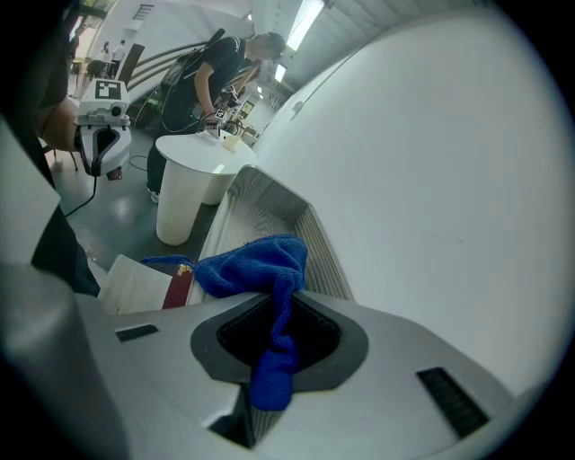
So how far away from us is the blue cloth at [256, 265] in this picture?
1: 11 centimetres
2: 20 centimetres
1
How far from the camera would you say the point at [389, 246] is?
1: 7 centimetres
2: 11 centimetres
2
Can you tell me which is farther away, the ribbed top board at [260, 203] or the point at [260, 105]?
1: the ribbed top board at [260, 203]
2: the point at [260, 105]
2
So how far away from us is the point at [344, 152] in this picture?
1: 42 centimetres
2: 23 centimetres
2
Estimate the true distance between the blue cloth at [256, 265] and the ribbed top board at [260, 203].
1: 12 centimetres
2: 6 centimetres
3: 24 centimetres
1
